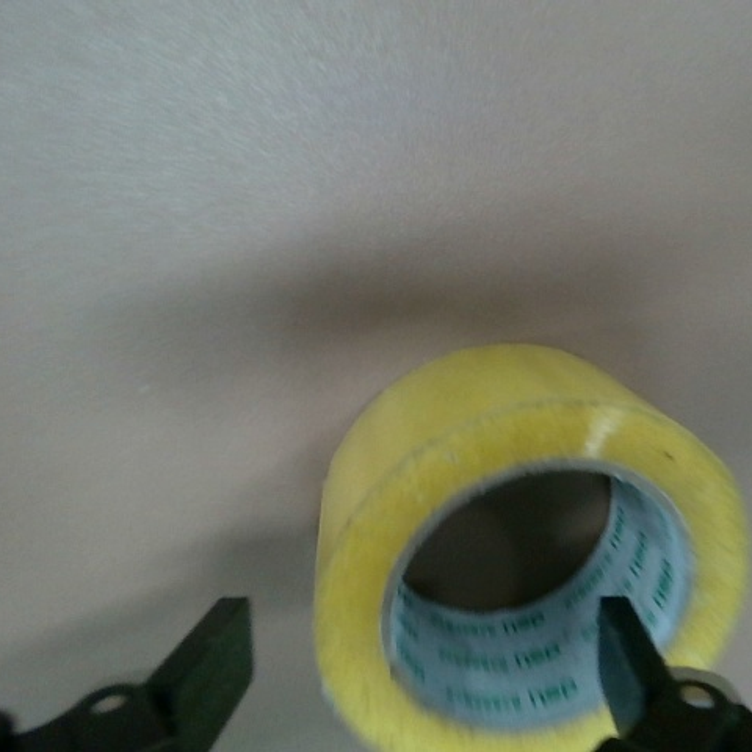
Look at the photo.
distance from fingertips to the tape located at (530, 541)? Approximately 47 millimeters
